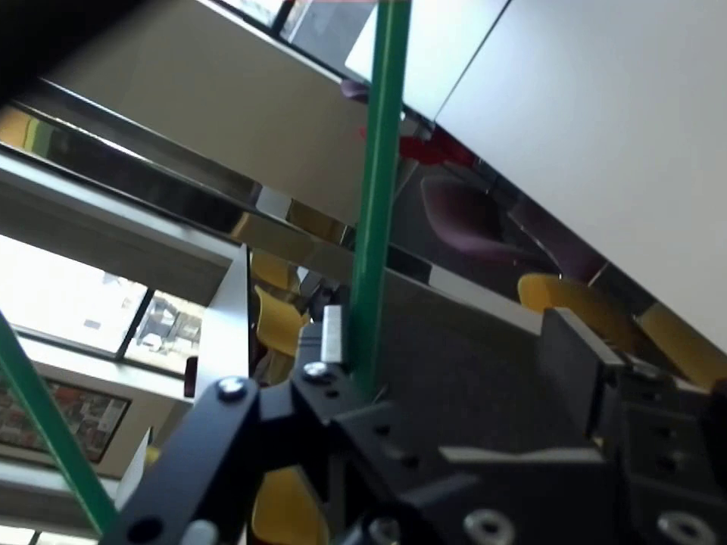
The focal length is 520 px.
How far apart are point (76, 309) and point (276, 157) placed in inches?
83.42

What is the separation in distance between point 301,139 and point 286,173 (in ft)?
0.83

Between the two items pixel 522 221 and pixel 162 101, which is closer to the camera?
pixel 522 221

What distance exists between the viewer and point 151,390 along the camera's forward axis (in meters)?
4.36

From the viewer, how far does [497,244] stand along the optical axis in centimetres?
129.6

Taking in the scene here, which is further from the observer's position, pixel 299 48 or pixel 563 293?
pixel 299 48

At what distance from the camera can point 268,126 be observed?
11.135 feet

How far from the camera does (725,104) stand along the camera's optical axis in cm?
83.8

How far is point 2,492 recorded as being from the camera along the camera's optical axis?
4.41 meters

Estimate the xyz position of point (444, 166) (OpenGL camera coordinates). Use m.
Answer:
(0.318, 0.422, -2.065)

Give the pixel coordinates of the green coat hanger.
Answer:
[377, 188]

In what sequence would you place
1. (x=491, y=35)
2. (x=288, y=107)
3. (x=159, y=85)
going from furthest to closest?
1. (x=288, y=107)
2. (x=159, y=85)
3. (x=491, y=35)

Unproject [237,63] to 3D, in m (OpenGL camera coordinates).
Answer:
(-0.782, 1.298, -3.180)

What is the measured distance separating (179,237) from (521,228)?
9.064ft

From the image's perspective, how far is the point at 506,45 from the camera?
4.859 feet

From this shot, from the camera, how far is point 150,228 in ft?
11.76

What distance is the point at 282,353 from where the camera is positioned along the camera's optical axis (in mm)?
2486

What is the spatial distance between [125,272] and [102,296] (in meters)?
0.71
